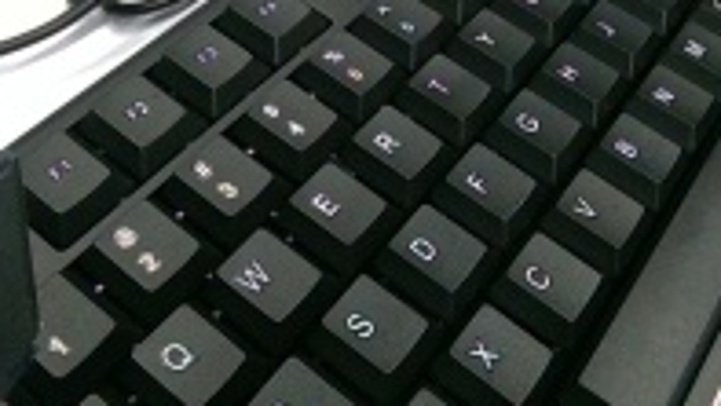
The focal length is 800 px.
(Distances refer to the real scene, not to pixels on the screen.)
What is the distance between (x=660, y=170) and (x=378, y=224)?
0.060m

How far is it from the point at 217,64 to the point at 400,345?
2.65 inches

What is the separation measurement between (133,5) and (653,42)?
0.406 feet

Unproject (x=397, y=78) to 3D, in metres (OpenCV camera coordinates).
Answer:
(0.008, -0.027, 0.167)

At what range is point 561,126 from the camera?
16.4cm

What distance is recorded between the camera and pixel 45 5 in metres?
0.192

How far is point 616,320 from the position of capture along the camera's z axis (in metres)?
0.143

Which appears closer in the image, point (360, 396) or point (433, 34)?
point (360, 396)

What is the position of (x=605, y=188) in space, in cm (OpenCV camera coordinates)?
(4.8, -0.3, 15.7)

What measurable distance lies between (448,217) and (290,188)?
0.099ft

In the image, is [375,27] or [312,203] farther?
[375,27]

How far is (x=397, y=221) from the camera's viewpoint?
0.150 m

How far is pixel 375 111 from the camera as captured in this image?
164mm

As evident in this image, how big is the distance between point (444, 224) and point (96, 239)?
0.061 meters

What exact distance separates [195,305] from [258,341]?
12 mm

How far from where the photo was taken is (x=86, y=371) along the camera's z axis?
125mm

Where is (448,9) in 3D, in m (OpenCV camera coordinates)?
(0.020, -0.045, 0.180)

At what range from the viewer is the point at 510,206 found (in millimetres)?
151

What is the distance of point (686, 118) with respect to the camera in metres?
0.170

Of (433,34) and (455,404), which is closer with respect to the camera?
(455,404)

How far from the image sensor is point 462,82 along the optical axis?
0.166 metres
